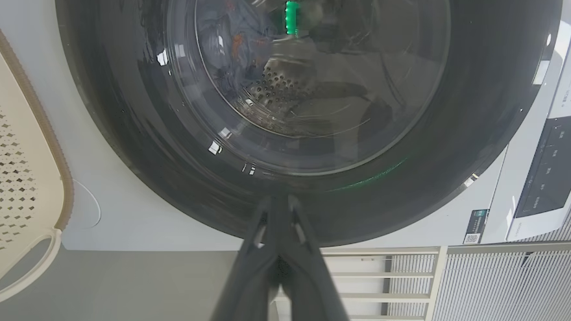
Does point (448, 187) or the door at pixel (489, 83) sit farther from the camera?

Point (448, 187)

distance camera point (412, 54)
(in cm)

Around 34.1 centimetres

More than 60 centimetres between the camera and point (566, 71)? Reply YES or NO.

NO

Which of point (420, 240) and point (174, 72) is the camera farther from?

Point (420, 240)

